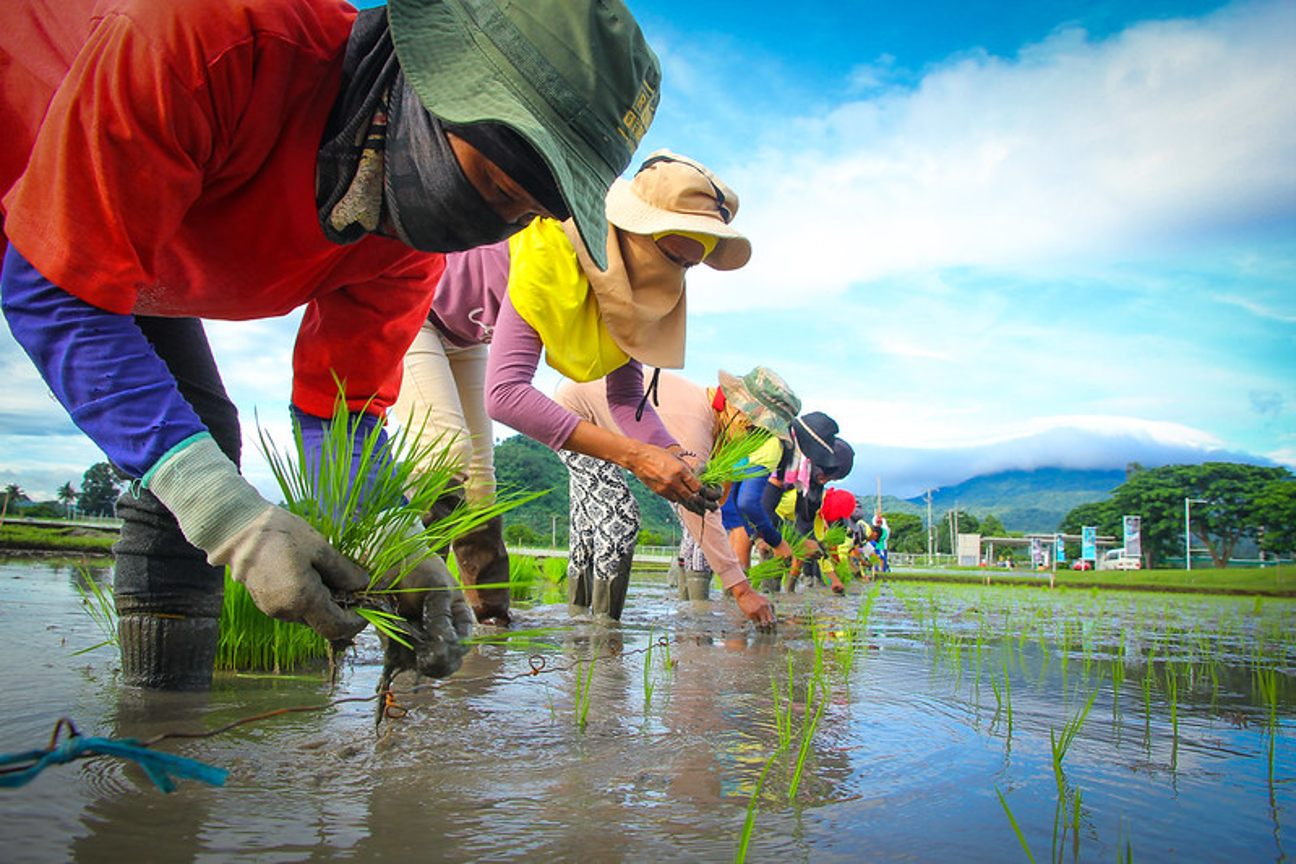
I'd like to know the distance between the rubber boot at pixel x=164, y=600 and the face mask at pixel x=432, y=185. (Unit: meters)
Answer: 0.58 m
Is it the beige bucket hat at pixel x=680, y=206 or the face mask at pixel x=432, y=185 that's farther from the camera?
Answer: the beige bucket hat
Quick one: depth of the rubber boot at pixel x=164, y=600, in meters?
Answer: 1.05 m
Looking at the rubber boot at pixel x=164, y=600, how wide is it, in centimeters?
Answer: 12 cm
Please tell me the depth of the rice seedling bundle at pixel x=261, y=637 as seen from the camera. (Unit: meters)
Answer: 1.30 m
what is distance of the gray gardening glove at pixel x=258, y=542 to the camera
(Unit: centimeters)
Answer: 74 cm
